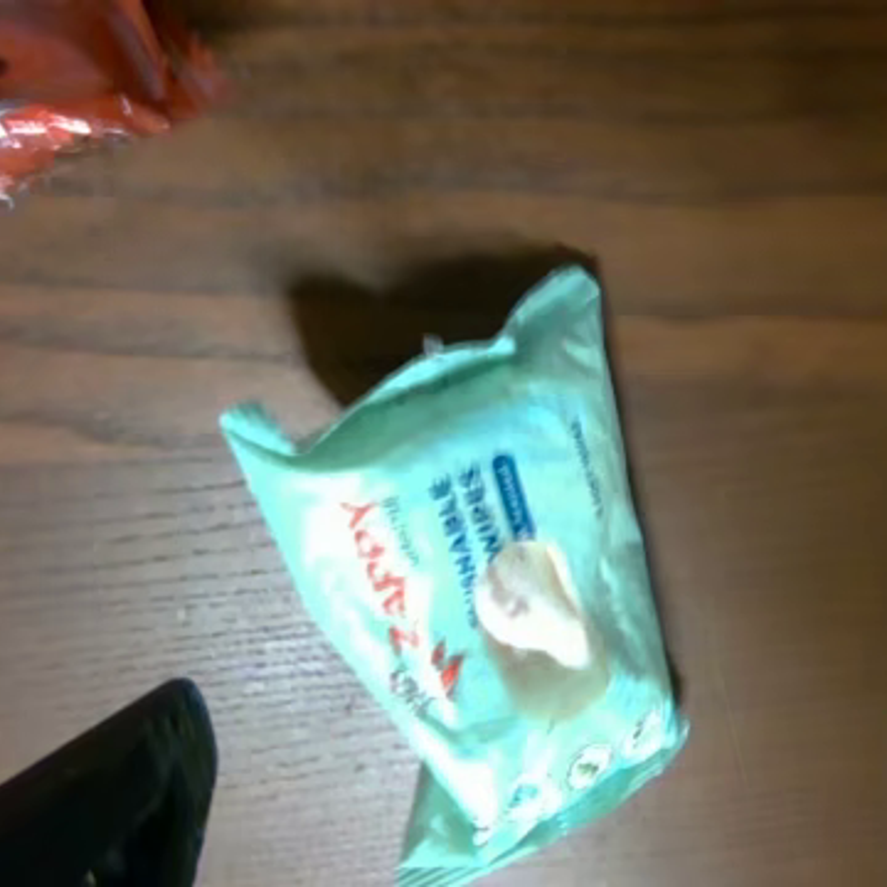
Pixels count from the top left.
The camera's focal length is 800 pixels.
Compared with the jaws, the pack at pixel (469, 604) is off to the left.
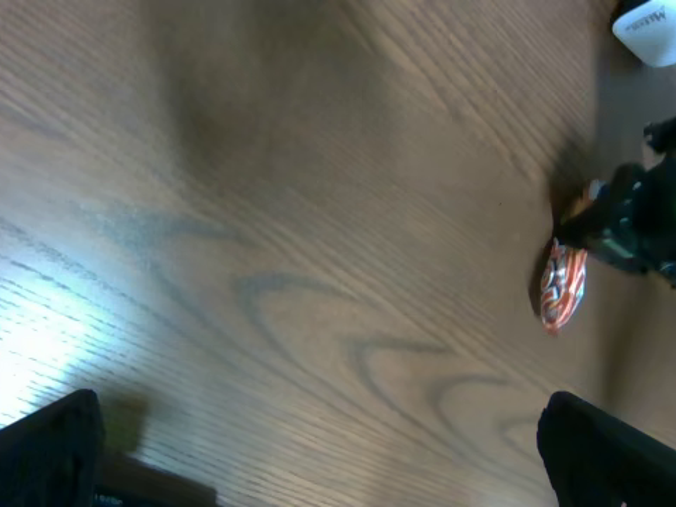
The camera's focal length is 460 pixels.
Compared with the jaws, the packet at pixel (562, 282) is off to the right.
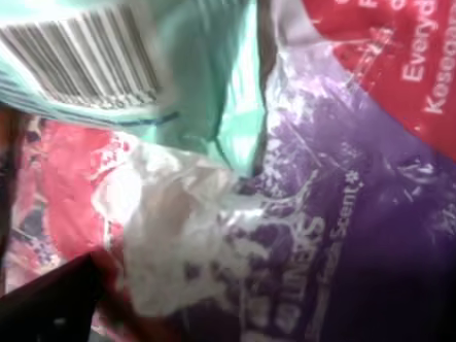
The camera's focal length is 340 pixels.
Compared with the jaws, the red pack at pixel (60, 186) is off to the left.
